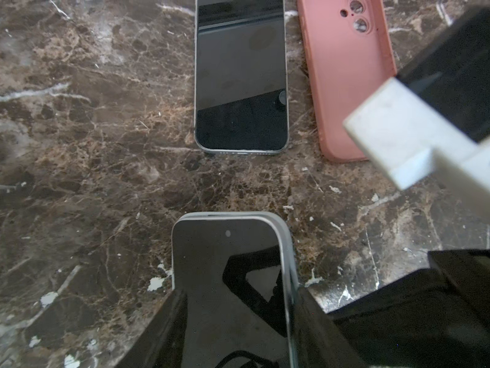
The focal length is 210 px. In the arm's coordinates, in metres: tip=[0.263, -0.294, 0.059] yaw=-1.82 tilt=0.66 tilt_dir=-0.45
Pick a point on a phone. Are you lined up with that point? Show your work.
Phone: pixel (241, 123)
Where the gripper would land, going straight down: (233, 297)
Offset right in the image ≈ 0.010 m
Offset up in the image ≈ 0.102 m
Image right, in the arm's axes = (cos(yaw), sin(yaw)) = (cos(-1.82), sin(-1.82)) = (-0.247, -0.969)
Image up, in the arm's axes = (-sin(yaw), cos(yaw)) = (0.969, -0.247)
Move = offset right × image right + offset up × image up = 0.010 × (-0.247, -0.969) + 0.102 × (0.969, -0.247) = (0.096, -0.035) m
Goal = tip + move = (0.263, -0.294) + (0.096, -0.035) = (0.359, -0.329) m
Length of the move = √(0.096² + (-0.035)²) = 0.102 m
Lined up (within 0.02 m)? 0.102 ≥ 0.02, so no
